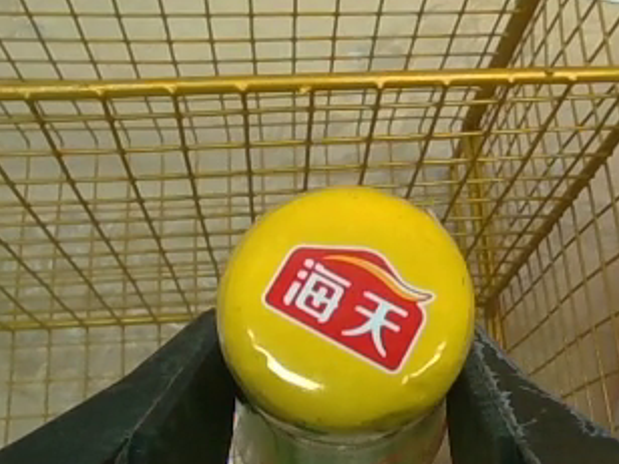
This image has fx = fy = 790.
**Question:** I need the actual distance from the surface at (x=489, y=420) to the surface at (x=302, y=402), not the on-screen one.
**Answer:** 2.3 cm

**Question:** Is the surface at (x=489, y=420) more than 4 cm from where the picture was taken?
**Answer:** Yes

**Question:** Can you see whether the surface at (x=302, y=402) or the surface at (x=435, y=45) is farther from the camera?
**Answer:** The surface at (x=435, y=45)

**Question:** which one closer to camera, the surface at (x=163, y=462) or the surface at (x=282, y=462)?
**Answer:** The surface at (x=163, y=462)

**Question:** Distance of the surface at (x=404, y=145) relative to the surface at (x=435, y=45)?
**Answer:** 6.2 cm

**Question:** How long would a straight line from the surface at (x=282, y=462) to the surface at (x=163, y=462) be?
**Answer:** 3.5 cm

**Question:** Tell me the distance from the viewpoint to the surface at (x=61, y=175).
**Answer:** 36.3 cm

